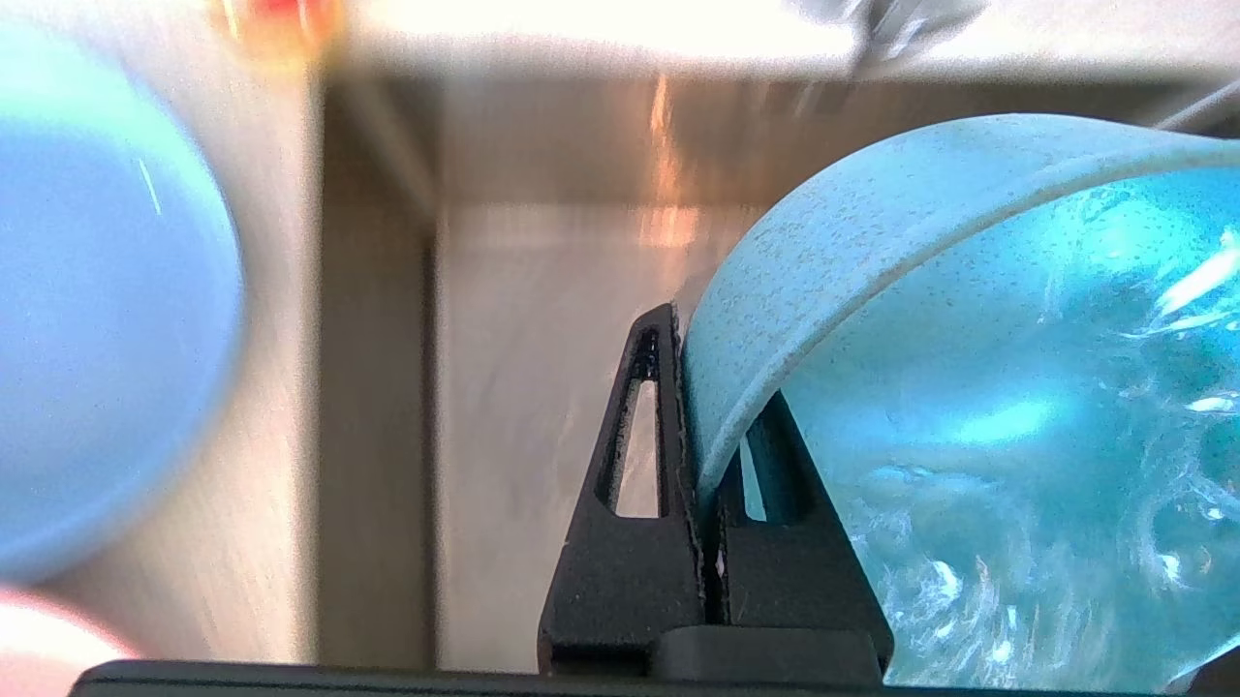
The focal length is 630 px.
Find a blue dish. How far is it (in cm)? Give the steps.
Location: (122, 293)
Edge pixels: (122, 71), (122, 528)
Size in the image = 528 - 71 = 457 px
Physical size ≈ 19.4 cm
Distance = focal length * physical size / size in the image = 630 * 19.4 / 457 = 26.7 cm
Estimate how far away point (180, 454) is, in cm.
25.3
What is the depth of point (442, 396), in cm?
47.6
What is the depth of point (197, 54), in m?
0.278
